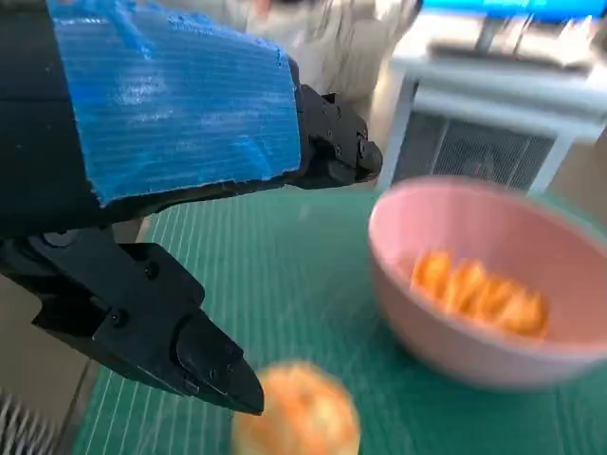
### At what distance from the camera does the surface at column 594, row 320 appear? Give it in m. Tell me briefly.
The camera is separated from the surface at column 594, row 320 by 0.264 m.

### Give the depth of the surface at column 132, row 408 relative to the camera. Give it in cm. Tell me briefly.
The surface at column 132, row 408 is at a depth of 24.9 cm.

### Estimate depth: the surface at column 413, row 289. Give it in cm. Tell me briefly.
The camera is separated from the surface at column 413, row 289 by 23.1 cm.

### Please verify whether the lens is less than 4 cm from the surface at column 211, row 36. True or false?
False.

